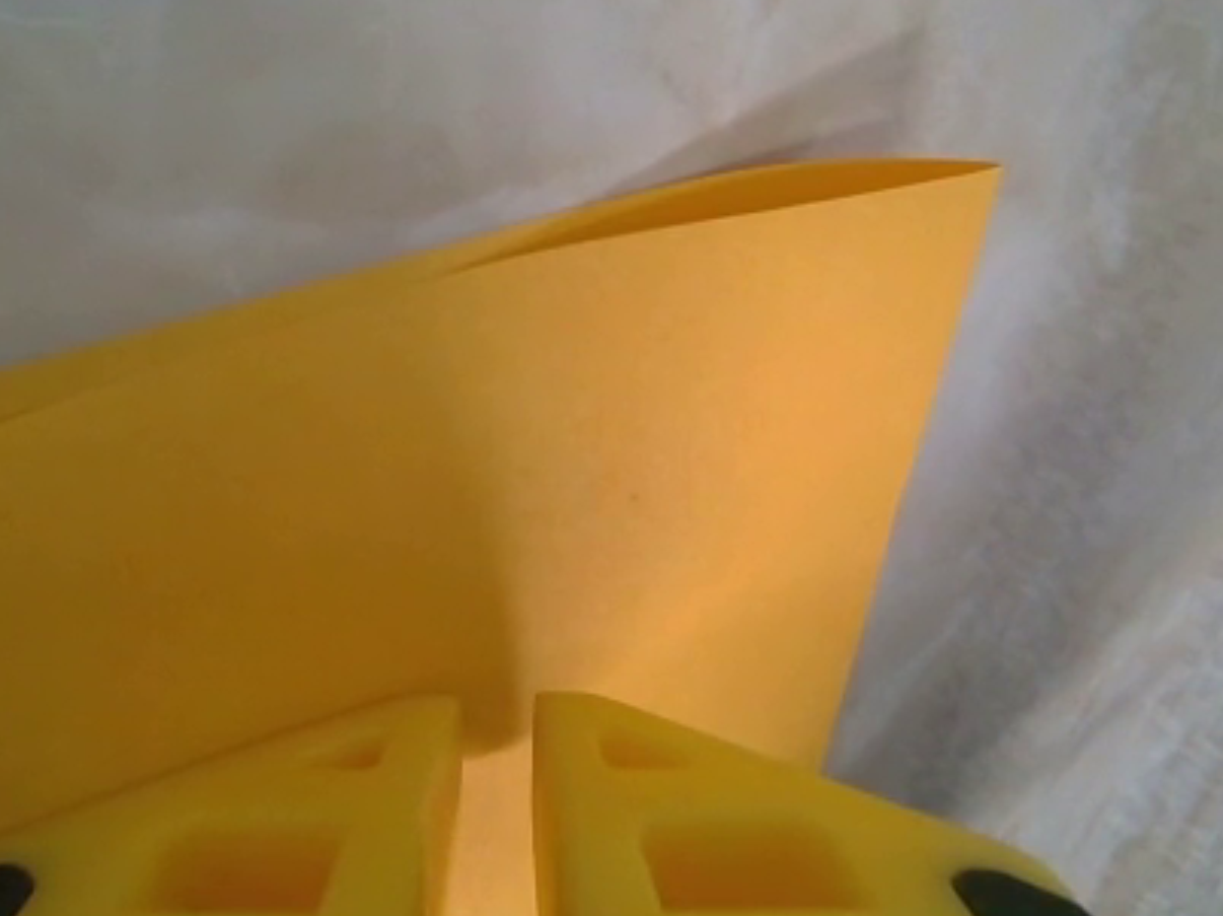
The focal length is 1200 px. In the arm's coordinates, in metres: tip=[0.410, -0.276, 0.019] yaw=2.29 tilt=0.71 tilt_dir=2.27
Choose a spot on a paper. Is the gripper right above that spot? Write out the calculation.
Paper: at (439, 451)
Spot straight below the gripper: (480, 737)
Error right in the image ≈ -0.004 m
Error up in the image ≈ 0.029 m
Image right, in the arm's axes = (cos(yaw), sin(yaw)) = (cos(2.29), sin(2.29)) = (-0.659, 0.752)
Image up, in the arm's axes = (-sin(yaw), cos(yaw)) = (-0.752, -0.659)
Move = error right * image right + error up * image up = -0.004 * (-0.659, 0.752) + 0.029 * (-0.752, -0.659) = (-0.019, -0.022) m
Target = tip + move = (0.410, -0.276) + (-0.019, -0.022) = (0.391, -0.298) m
Distance to move = sqrt((-0.019)^2 + (-0.022)^2) = 0.029 m
Lined up (within 0.02 m)? 0.029 >= 0.02, so no
